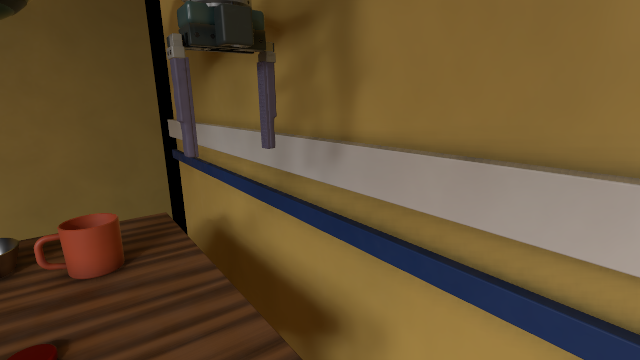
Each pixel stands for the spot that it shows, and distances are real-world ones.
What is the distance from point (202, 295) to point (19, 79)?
264.4cm

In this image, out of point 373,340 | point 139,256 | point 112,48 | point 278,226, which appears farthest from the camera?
point 112,48

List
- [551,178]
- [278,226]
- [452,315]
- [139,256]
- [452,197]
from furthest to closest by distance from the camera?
[278,226]
[139,256]
[452,315]
[452,197]
[551,178]

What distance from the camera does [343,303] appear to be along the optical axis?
61.5 centimetres

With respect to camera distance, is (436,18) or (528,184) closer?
(528,184)

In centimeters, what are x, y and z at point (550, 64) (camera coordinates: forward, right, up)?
(29.9, 20.3, 10.2)

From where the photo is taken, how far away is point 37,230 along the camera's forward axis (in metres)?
2.446

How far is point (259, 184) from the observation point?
794 millimetres

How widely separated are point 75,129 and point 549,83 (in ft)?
9.707

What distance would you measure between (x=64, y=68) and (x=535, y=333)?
9.881ft

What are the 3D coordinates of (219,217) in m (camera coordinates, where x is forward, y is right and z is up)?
(1.120, -0.332, -0.124)

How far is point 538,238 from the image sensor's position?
305 millimetres

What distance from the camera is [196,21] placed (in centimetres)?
32.4

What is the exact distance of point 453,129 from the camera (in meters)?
0.384

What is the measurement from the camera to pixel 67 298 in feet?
1.718

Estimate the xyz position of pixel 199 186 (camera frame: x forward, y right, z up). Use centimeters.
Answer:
(125.6, -44.6, -2.4)

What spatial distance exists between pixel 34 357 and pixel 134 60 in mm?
2728

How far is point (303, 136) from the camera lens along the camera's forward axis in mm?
622

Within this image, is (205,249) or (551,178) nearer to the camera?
(551,178)

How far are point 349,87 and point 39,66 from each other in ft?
8.907

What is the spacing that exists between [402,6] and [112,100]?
276.5 cm

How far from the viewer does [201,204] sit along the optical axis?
1.271 meters

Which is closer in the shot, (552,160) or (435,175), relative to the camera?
(552,160)
